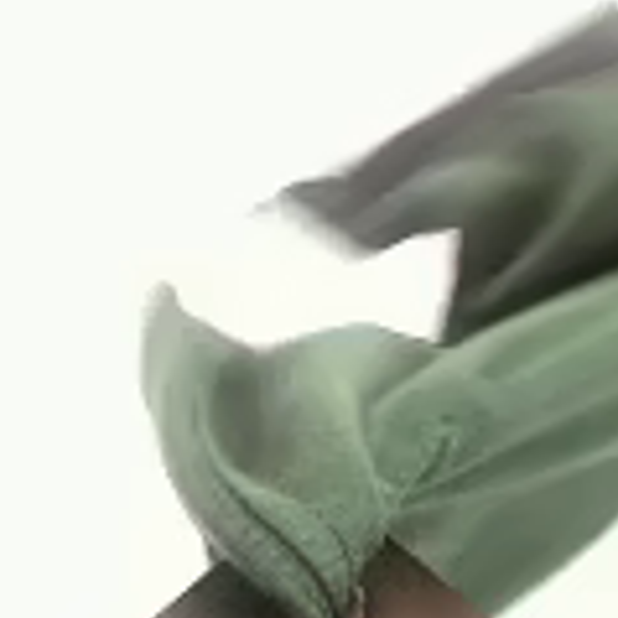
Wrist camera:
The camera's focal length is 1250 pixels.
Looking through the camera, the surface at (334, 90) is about 58.1 centimeters away.
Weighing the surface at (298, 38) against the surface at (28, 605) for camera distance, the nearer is the surface at (28, 605).
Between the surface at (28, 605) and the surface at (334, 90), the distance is 26.6 centimeters.
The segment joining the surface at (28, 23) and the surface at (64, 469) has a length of 19.8 centimeters.
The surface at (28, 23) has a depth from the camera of 55.9 centimeters.
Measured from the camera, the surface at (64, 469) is 51.7 centimeters away.
